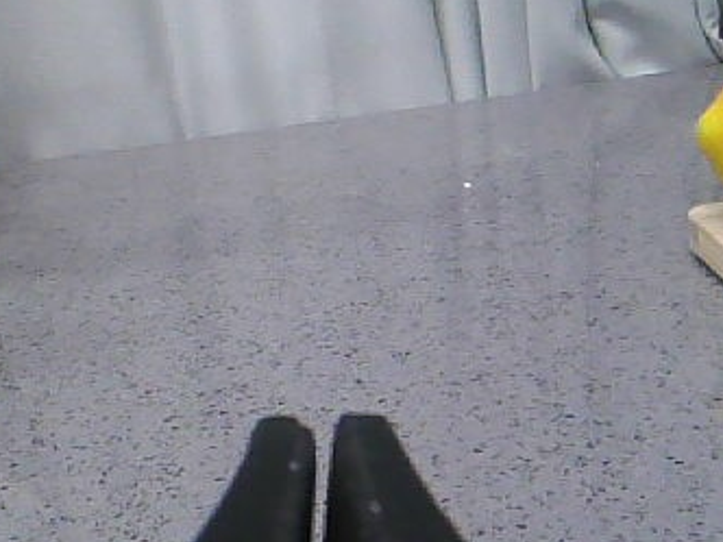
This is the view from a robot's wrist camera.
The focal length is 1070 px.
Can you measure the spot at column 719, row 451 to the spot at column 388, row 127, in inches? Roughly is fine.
About 17 inches apart.
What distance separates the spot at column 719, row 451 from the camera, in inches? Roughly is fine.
About 13 inches from the camera.
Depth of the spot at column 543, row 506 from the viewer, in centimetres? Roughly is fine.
It's 30 centimetres away.
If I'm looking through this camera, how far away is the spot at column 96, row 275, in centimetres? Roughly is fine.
Looks like 52 centimetres.
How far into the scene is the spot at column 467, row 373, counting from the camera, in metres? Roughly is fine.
I'd estimate 0.38 metres.
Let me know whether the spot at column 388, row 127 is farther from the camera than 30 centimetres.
Yes.
